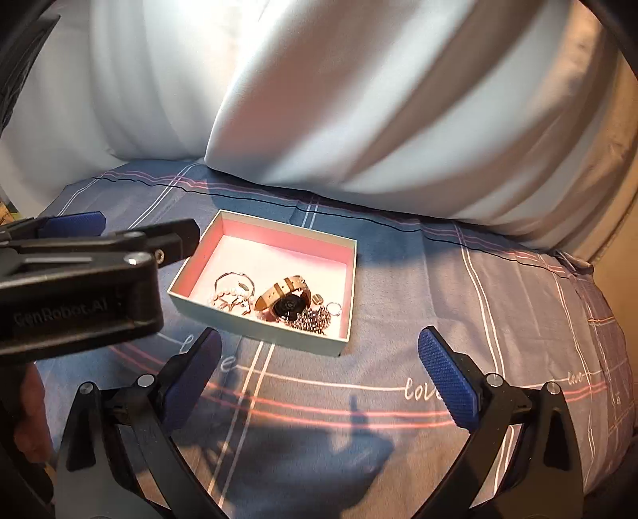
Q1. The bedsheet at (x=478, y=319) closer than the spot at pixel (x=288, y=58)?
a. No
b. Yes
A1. a.

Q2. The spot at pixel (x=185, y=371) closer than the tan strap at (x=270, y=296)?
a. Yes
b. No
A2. a.

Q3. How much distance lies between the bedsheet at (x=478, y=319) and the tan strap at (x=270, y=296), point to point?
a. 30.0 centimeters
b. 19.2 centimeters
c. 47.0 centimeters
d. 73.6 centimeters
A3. a.

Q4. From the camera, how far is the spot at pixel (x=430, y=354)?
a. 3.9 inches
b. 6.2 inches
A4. a.

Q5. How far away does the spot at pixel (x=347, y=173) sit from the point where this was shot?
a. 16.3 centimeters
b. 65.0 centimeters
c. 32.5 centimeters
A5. c.

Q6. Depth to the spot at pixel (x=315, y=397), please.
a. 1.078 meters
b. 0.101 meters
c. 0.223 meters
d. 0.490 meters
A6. c.

